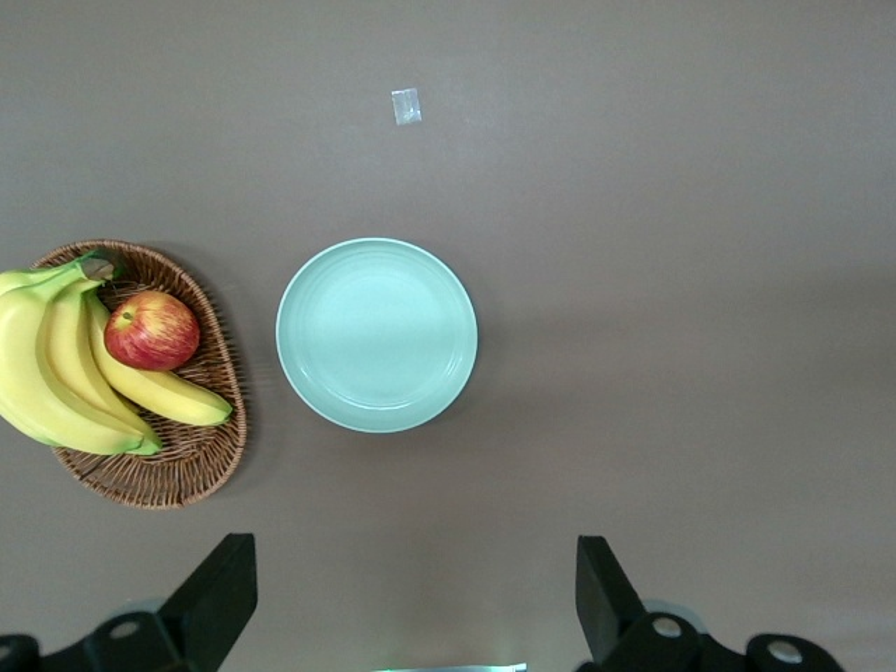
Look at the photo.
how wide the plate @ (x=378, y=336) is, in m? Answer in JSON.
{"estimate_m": 0.198}
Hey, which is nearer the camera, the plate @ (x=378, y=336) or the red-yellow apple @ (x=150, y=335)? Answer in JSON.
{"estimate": "red-yellow apple"}
